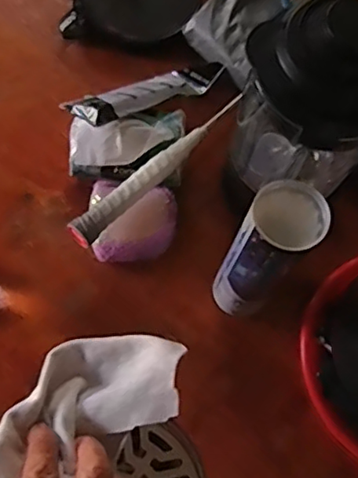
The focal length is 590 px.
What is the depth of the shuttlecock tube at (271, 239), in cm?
60.3
